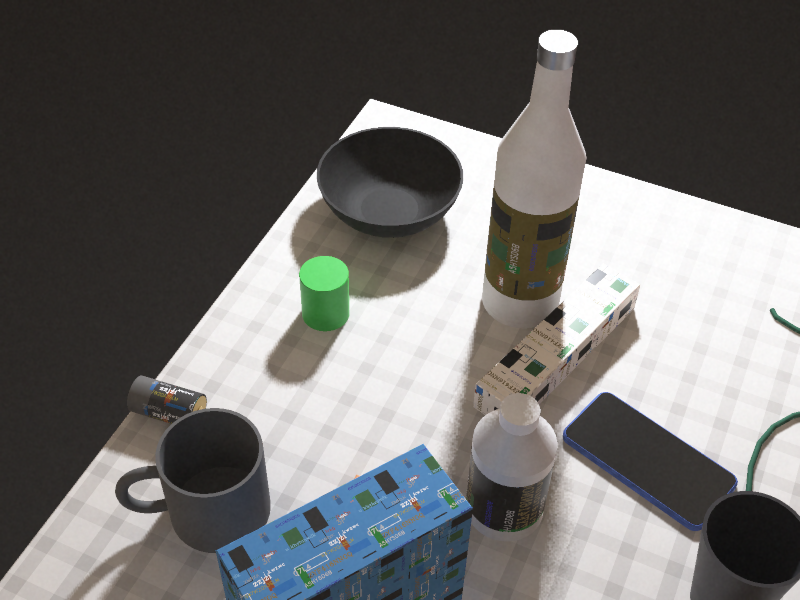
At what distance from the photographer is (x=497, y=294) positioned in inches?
41.16

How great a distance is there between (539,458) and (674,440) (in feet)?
0.611

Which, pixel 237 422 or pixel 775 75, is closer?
pixel 237 422

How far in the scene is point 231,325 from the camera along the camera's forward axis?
1061mm

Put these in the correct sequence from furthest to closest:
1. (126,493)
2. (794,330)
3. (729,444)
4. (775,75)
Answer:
(775,75)
(794,330)
(729,444)
(126,493)

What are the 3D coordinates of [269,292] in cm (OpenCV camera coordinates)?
(-12.8, -0.7, 109.0)

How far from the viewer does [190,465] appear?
930 mm

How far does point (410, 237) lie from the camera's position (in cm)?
114.4

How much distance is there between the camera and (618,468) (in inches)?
37.44

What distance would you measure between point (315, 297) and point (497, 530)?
0.899 ft

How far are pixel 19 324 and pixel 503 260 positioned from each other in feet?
5.054

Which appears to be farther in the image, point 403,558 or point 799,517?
point 799,517

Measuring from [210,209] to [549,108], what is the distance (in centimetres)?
170.6

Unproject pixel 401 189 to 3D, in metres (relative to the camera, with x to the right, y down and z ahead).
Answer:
(0.002, -0.118, 1.185)

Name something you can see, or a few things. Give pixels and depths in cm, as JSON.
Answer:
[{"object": "box", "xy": [560, 340], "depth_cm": 100.9}, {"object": "cylinder", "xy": [324, 293], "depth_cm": 101.7}]

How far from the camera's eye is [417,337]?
105.5cm

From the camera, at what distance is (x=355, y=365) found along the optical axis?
1.031m

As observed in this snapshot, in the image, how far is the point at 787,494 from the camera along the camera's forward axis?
94.6cm
